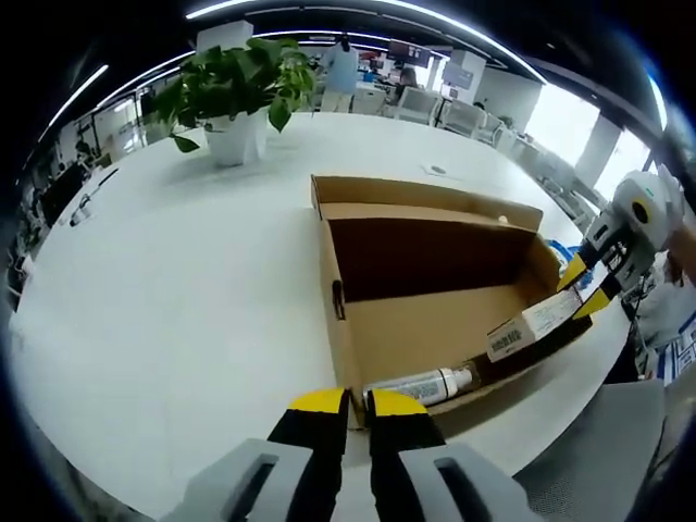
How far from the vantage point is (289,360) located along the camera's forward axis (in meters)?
0.196

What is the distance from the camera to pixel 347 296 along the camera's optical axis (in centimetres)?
24.4

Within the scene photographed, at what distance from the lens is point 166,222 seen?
280 mm

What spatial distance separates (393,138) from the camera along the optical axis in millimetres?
626

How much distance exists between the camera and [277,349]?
0.200 m

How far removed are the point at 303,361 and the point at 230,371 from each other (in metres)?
0.073

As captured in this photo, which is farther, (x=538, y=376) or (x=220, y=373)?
(x=538, y=376)

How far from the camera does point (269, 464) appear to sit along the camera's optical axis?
0.047m

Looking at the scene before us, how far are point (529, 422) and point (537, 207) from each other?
0.680m

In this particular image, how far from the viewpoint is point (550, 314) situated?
14.2 centimetres

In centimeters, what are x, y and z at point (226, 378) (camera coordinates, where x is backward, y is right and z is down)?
(-17.3, -12.1, 8.8)

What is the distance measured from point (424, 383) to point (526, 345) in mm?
89

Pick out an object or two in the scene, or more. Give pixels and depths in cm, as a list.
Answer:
- tube (419, 383): 16.8 cm
- shoe box (435, 315): 24.5 cm

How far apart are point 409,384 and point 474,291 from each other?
0.561 ft

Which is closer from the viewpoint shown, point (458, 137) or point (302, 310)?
point (302, 310)

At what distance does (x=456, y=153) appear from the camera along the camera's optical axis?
0.658m

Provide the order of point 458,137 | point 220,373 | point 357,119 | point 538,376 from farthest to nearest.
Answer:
point 458,137 → point 357,119 → point 538,376 → point 220,373

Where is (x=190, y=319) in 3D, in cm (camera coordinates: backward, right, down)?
(-19.9, -18.3, 3.9)
